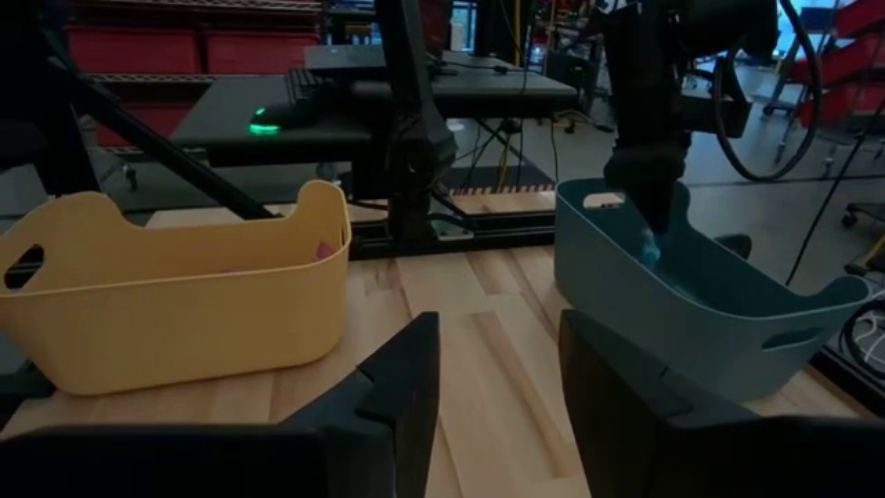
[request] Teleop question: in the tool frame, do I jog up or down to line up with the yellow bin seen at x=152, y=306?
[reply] Down.
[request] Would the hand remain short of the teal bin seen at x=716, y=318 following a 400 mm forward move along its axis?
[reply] No.
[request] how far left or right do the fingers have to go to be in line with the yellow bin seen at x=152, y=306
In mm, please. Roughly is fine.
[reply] 228 mm to the left.
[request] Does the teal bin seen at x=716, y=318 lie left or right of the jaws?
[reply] Right.
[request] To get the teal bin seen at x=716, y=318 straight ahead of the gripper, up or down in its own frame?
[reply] Down.
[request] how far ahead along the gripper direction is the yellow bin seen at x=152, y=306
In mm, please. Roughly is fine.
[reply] 198 mm.
